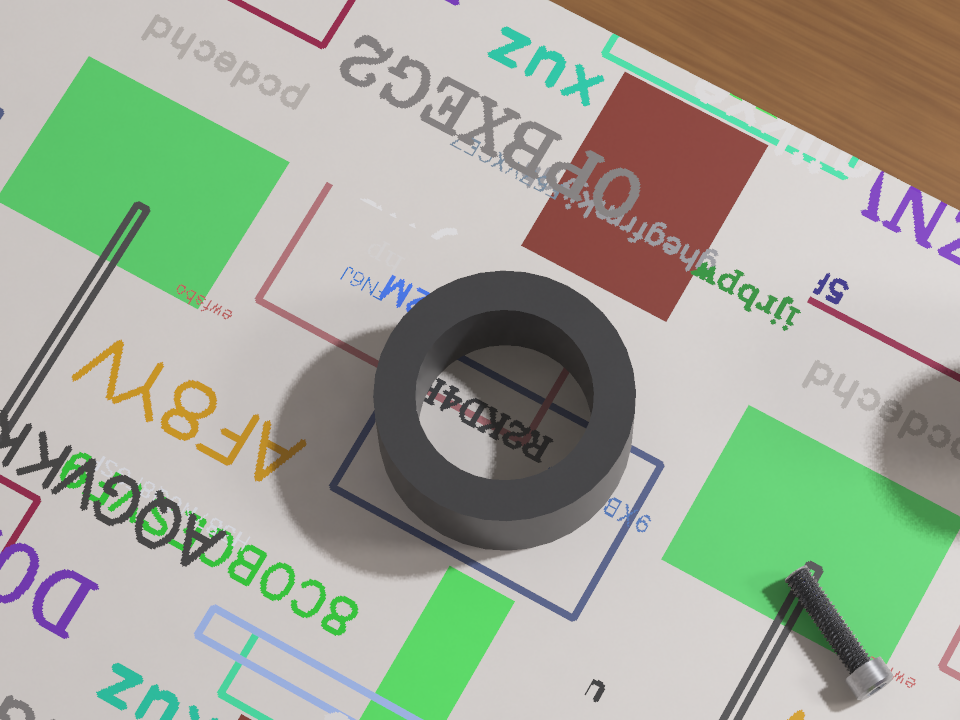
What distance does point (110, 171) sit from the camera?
1.529 m

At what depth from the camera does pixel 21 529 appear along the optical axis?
147.7 centimetres

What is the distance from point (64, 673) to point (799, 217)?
383 millimetres

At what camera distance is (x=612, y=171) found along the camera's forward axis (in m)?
1.525

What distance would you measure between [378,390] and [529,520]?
0.281ft

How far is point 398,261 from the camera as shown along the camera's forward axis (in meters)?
1.513

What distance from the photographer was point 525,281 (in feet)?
4.786

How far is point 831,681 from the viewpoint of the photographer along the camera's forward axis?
145.1 centimetres

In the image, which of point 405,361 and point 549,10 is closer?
point 405,361

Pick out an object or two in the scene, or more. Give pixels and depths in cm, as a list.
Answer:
- bolt (840, 637): 144.3 cm

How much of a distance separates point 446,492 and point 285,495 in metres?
0.087

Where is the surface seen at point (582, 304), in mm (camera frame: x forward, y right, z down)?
(1455, 44, -24)

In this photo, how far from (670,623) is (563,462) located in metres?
0.088

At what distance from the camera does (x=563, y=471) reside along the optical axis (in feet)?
4.698

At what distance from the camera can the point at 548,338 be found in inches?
58.08

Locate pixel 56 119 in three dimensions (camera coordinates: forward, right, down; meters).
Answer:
(1.537, -0.192, -0.109)

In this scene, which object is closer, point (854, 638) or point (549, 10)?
point (854, 638)
